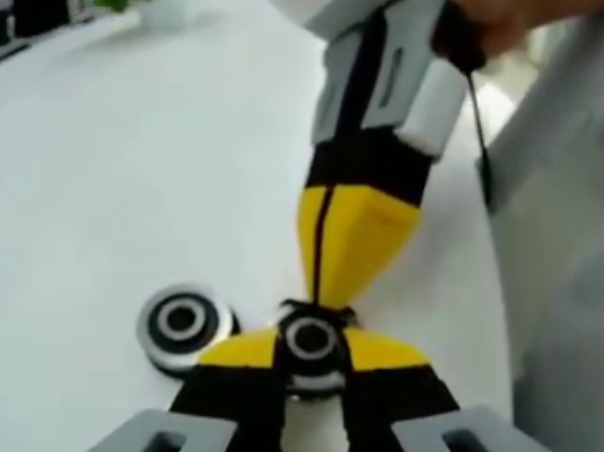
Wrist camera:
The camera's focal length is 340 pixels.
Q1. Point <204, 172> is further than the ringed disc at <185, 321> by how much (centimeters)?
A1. 10.8 cm

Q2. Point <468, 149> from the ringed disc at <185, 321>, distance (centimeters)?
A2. 25.6 cm

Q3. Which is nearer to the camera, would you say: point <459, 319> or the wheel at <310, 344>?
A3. The wheel at <310, 344>

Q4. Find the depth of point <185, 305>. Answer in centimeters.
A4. 13.7 cm

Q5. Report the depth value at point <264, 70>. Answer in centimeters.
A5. 40.9 cm

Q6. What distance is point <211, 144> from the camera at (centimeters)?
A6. 27.2 cm

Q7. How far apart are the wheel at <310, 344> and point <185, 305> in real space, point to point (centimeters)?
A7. 5.3 cm

